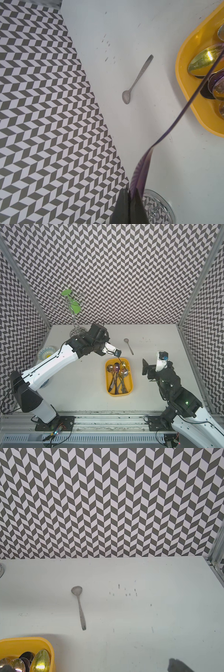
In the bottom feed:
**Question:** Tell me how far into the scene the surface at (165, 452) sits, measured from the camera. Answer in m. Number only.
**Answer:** 0.508

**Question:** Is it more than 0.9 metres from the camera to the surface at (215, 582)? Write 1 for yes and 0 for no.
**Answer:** 0

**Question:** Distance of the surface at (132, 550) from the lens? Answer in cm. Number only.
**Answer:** 66.5

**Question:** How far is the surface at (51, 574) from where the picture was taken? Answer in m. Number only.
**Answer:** 0.569

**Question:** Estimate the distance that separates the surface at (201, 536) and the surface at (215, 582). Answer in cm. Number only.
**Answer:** 16.7

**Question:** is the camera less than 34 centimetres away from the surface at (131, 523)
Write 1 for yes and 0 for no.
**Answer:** 0

